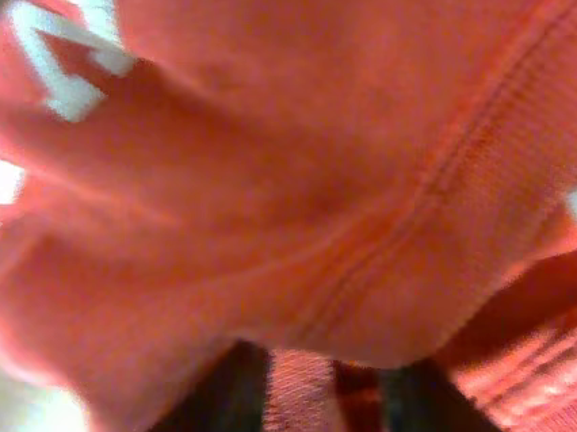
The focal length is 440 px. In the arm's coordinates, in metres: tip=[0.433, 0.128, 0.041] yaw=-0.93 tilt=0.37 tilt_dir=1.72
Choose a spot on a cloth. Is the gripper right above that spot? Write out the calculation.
Cloth: at (256, 145)
Going straight down, the gripper lands at: (322, 352)
Offset right in the picture ≈ -0.015 m
Offset up in the picture ≈ 0.044 m
Picture right, in the arm's axes = (cos(yaw), sin(yaw)) = (cos(-0.93), sin(-0.93)) = (0.598, -0.802)
Picture up, in the arm's axes = (-sin(yaw), cos(yaw)) = (0.802, 0.598)
Move = offset right × picture right + offset up × picture up = -0.015 × (0.598, -0.802) + 0.044 × (0.802, 0.598) = (0.026, 0.038) m
Goal = tip + move = (0.433, 0.128) + (0.026, 0.038) = (0.459, 0.166) m
Distance to move = √(0.026² + 0.038²) = 0.046 m
Lined up (within 0.02 m)? 0.046 ≥ 0.02, so no
